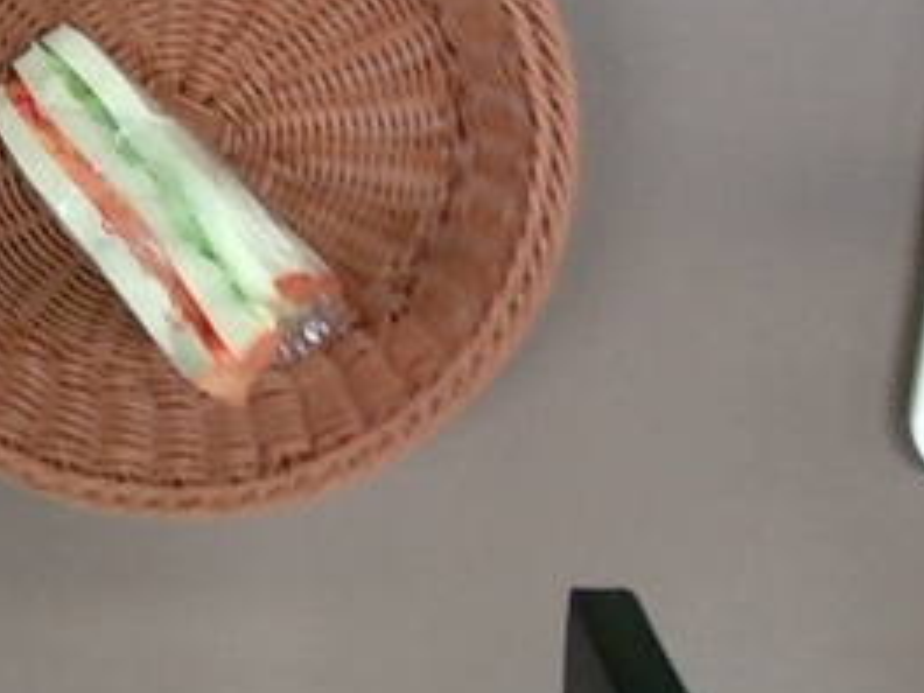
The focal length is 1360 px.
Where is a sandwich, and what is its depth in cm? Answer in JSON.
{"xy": [225, 292], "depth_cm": 43.7}
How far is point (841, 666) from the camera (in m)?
0.62
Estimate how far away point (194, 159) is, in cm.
46.9
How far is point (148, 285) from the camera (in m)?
0.45
